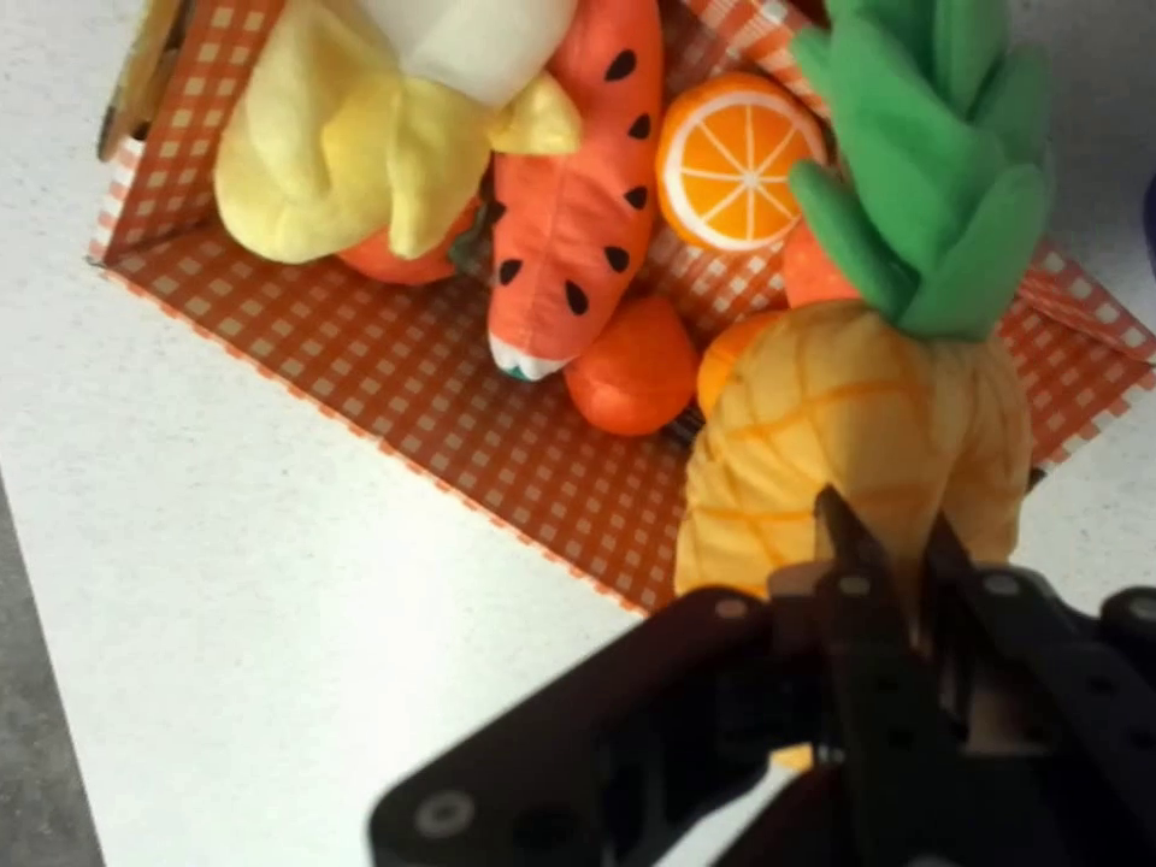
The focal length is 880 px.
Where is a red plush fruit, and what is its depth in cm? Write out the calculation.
Pixel: (633, 371)
Opposite edges: (592, 424), (682, 325)
Size in the image = sqrt((682 - 592)**2 + (424 - 325)**2) = 134 px
True size ~ 4.9 cm
Depth = focal length * true size / size in the image = 880 * 4.9 / 134 = 32.2 cm
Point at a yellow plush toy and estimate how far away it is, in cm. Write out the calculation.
Pixel: (397, 88)
Opposite edges: (224, 131), (579, 131)
Size in the image = 579 - 224 = 355 px
True size ~ 9.8 cm
Depth = focal length * true size / size in the image = 880 * 9.8 / 355 = 24.3 cm
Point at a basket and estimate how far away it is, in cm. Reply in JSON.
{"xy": [371, 347], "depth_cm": 29.6}
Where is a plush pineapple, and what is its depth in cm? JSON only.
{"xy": [868, 407], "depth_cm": 15.7}
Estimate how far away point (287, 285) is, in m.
0.289
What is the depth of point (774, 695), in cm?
12.3
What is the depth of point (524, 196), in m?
0.280
